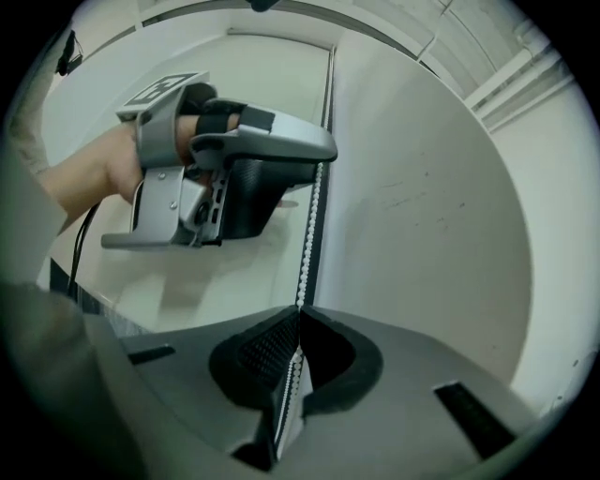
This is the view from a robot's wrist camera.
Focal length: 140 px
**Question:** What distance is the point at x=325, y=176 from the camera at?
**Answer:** 10.1 inches.

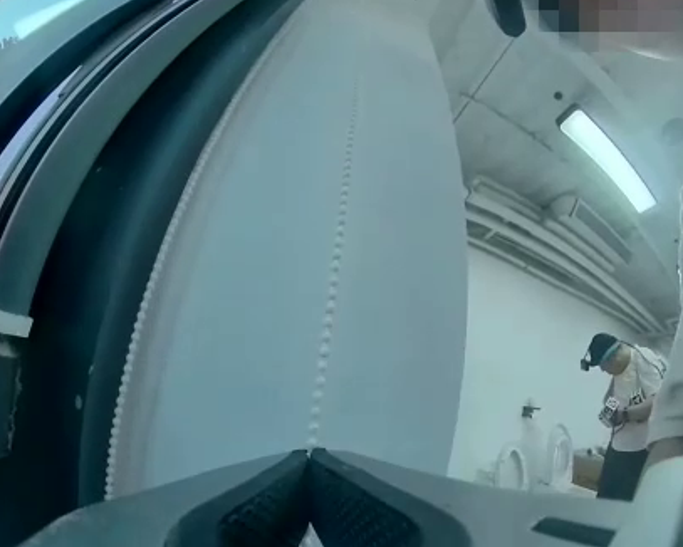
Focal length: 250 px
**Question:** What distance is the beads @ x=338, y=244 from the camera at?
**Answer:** 7.4 inches.

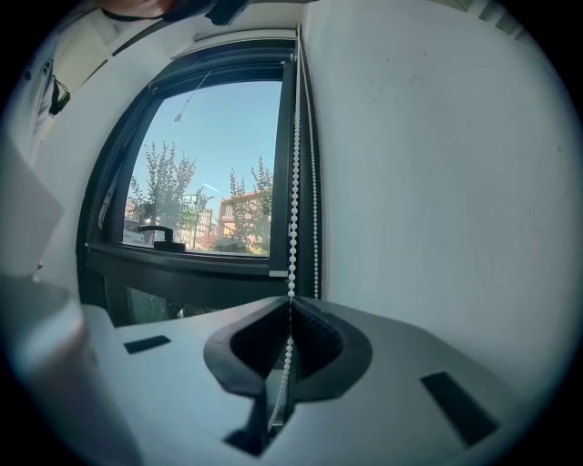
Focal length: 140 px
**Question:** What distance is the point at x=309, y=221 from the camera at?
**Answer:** 8.0 inches.

